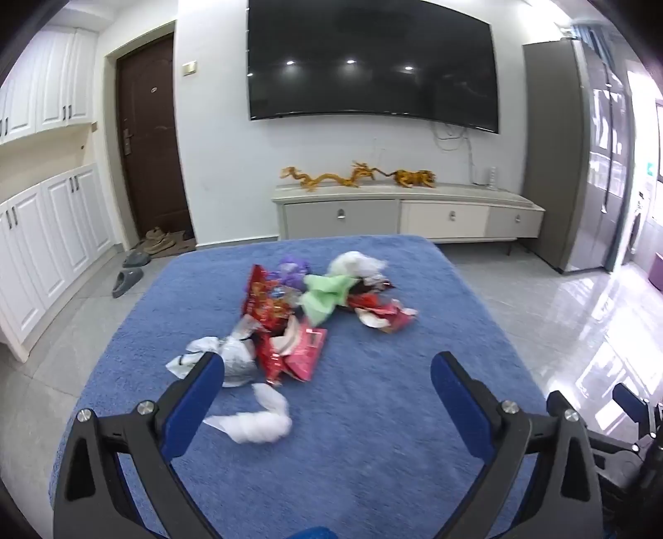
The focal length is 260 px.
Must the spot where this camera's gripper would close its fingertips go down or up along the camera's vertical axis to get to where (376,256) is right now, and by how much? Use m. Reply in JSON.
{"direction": "up", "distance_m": 0.076}

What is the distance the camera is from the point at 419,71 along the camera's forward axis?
1.004m

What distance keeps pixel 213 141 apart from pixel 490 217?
169.3 cm

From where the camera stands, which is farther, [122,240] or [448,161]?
[122,240]

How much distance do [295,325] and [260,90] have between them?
1303 mm

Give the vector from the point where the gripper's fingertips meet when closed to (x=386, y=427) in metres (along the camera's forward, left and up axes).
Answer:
(0.066, -0.053, -0.098)

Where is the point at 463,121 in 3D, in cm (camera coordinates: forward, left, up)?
(117.0, -83.2, 96.4)

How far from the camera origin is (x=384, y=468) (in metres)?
0.162

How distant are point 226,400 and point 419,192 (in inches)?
50.71

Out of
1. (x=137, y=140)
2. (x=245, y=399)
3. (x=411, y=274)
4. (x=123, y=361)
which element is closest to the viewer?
(x=245, y=399)

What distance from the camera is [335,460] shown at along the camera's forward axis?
0.173 meters

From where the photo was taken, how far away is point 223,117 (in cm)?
112.5

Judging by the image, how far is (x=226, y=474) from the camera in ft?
0.516

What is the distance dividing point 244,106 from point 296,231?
2.581ft

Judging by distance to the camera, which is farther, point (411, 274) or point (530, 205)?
point (530, 205)

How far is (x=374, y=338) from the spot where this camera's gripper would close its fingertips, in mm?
176

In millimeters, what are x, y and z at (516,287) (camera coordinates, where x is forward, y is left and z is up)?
(1141, -1055, -49)

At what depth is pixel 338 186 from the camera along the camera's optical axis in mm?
1279

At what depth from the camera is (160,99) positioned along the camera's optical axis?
4.505 feet

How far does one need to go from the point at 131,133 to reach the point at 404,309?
2.551 meters

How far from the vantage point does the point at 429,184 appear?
4.261ft

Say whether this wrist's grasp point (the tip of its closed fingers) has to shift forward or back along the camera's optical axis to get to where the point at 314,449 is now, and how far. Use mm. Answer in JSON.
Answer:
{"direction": "forward", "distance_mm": 52}

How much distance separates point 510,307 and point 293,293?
1181 mm

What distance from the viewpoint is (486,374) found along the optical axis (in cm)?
22.7

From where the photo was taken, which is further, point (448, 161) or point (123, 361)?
point (448, 161)

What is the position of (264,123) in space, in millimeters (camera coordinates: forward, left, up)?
(1179, 343, 851)

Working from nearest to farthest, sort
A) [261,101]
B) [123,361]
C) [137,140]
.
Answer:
[123,361]
[261,101]
[137,140]
